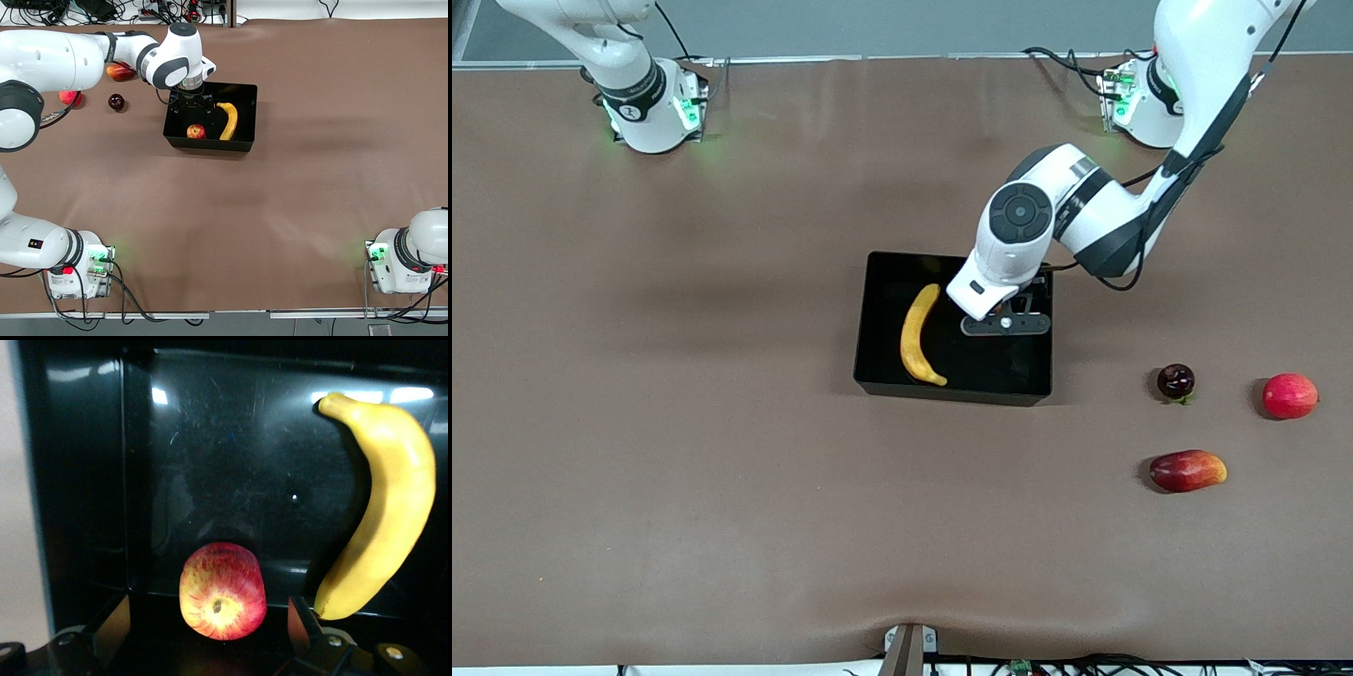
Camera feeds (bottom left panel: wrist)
[request] Tell me the horizontal and vertical moves to align the end effector with the banana at 382,516. I need it in centimetres. Answer in JSON. Count right and up as positive.
[reply] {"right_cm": 12.8, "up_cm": 5.5}
[request] How much should the hand move up or down, in its own frame, to line up with the box at 231,466, in centimetres? Answer in JSON. Use signs: + is up.
[reply] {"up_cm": 9.4}
[request] need to line up on the apple at 221,590, how much each way
I need it in centimetres. Answer in JSON. Use signs: + is right and up.
[reply] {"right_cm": 0.7, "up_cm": 0.2}
[request] If I wanted my jaws lined up with the box at 231,466, how far would I slide sideways, in centimetres? Answer in JSON. Positive means right.
[reply] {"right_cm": 1.5}
[request] Tell me the along-axis distance from the gripper's tips to the box at 231,466. I need it in centimetres. Answer in JSON.
[reply] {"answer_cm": 7.5}
[request] how far ahead along the gripper direction is the apple at 221,590
I need it in centimetres. Answer in JSON.
[reply] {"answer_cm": 3.0}
